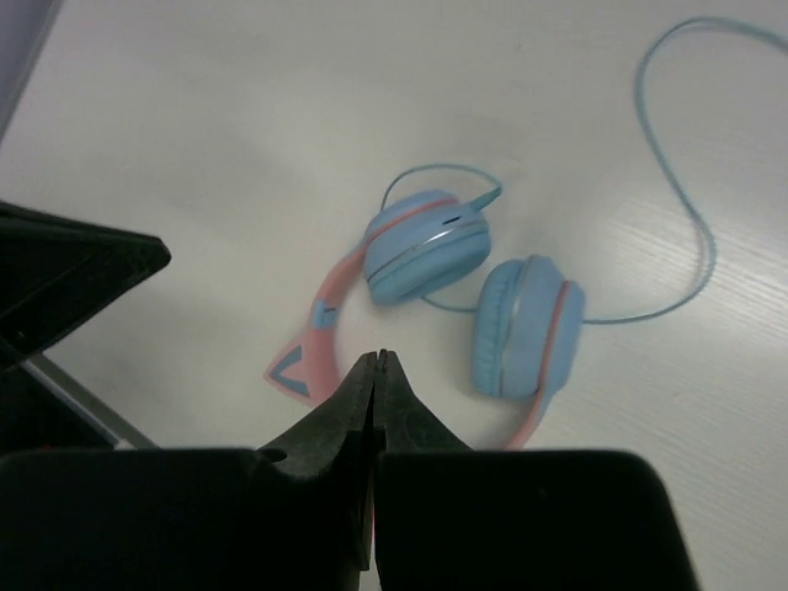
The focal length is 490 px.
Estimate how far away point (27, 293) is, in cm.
21.5
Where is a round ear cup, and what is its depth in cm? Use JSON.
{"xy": [518, 337], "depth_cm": 25.6}
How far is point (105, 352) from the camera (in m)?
0.443
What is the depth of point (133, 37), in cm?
46.7
